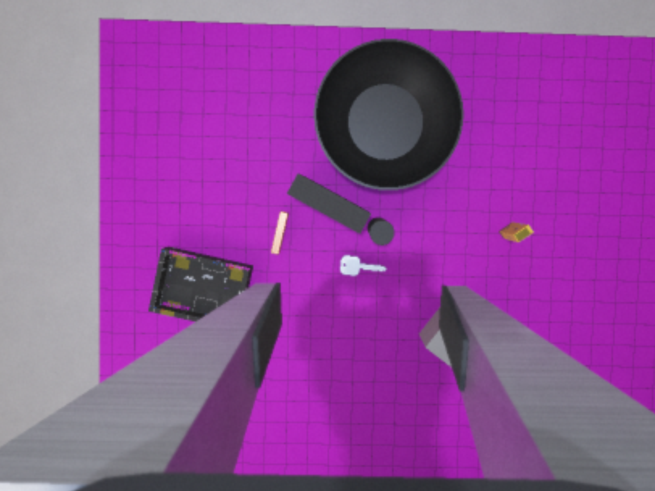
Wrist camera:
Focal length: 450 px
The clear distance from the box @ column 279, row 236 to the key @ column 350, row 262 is 0.07 metres.
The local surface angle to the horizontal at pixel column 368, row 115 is 0°.
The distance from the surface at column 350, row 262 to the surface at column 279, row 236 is 0.09 metres.
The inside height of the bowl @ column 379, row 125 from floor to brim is 0.05 metres.
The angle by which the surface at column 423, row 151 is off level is 44°.
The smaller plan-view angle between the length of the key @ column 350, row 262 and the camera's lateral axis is 6°.
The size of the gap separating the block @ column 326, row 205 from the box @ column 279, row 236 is 0.02 metres.
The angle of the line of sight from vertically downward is 7°.
